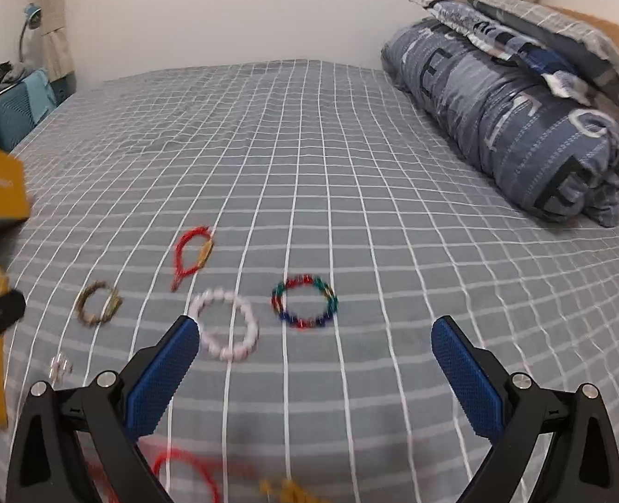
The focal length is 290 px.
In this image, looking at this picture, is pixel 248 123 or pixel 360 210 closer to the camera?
pixel 360 210

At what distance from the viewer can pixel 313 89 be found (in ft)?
2.557

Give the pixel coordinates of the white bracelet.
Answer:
(252,323)

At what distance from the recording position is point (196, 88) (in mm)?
789

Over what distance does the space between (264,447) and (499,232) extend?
1.358 feet

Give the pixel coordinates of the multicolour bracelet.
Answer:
(304,323)

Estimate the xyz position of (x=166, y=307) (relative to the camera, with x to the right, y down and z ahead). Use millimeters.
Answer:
(-146, 58, 261)

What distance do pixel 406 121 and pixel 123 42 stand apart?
1179 mm

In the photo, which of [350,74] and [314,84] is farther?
[350,74]

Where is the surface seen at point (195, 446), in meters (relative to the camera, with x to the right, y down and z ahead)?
(-0.090, 0.154, 0.174)

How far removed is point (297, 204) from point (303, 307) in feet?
0.567

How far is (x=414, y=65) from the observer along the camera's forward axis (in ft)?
2.198

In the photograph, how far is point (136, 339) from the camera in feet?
0.757

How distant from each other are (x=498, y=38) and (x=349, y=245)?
0.562 meters

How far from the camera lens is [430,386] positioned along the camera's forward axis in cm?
21.9

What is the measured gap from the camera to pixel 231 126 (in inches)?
24.13

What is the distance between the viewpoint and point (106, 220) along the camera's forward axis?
354 mm

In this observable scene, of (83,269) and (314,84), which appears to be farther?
(314,84)

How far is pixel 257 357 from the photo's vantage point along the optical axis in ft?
0.773
